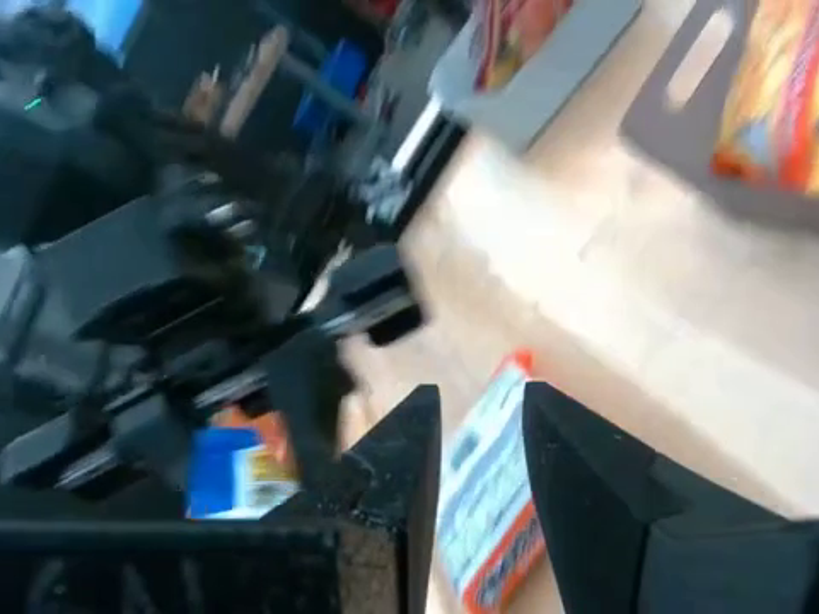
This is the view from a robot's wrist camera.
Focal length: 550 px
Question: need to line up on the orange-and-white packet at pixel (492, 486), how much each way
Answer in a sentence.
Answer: I'd say 3.1 centimeters to the right and 16.4 centimeters down.

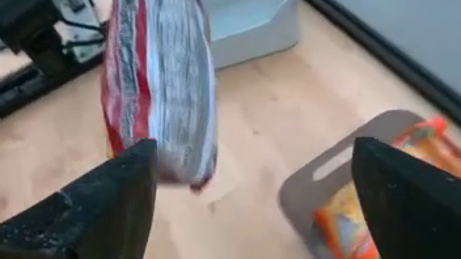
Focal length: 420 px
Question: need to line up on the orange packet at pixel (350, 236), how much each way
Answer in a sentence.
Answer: I'd say 10.3 centimeters to the right and 18.4 centimeters down.

